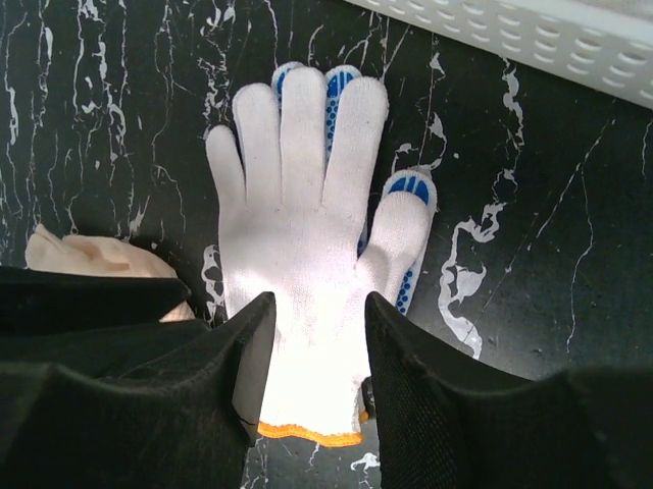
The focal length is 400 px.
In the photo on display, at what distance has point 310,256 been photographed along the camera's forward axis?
9.46 inches

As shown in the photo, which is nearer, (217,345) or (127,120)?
(217,345)

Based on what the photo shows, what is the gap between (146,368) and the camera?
0.08m

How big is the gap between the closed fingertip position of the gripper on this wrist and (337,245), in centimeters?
8.6

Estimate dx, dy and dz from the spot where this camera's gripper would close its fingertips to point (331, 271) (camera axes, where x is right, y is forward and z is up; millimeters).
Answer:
(5, 86, 6)

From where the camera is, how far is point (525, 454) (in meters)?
0.04

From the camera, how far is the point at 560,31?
0.457 ft

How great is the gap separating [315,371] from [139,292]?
0.11m

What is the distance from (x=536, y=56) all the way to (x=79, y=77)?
0.35 metres

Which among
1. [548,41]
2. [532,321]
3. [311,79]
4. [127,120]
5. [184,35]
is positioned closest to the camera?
[548,41]

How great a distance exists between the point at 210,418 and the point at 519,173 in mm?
193

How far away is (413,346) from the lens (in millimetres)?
90

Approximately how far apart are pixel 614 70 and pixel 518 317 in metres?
0.12

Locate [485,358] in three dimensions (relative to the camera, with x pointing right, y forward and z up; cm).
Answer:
(8.6, 21.7, -6.0)

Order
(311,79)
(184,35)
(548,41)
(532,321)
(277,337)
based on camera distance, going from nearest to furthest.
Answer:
1. (548,41)
2. (532,321)
3. (311,79)
4. (277,337)
5. (184,35)

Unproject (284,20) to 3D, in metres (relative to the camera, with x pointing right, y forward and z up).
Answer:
(-0.027, 0.250, 0.144)

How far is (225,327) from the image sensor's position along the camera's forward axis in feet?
0.34

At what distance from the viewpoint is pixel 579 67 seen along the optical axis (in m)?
0.17

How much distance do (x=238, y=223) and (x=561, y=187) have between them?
7.27 inches

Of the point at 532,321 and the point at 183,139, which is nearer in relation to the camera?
the point at 532,321

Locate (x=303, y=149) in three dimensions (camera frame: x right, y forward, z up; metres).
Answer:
(-0.014, 0.237, 0.059)

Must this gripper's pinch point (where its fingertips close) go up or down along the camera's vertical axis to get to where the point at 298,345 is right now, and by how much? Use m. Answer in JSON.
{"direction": "down", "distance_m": 0.041}

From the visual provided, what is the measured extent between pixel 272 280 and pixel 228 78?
0.14 m

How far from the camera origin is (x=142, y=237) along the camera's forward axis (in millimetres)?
318

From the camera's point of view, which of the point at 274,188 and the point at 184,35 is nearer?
the point at 274,188

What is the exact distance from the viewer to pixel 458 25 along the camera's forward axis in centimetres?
18.4

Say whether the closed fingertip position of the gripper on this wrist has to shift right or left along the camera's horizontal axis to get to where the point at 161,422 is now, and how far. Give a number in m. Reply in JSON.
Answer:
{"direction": "left", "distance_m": 0.017}
